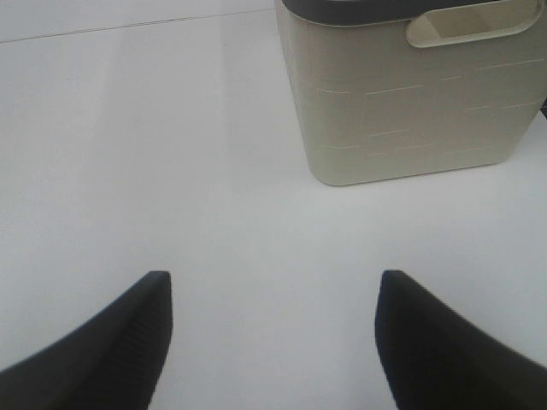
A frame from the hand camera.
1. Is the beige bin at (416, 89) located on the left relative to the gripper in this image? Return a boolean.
false
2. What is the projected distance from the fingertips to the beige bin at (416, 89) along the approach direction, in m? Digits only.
0.238
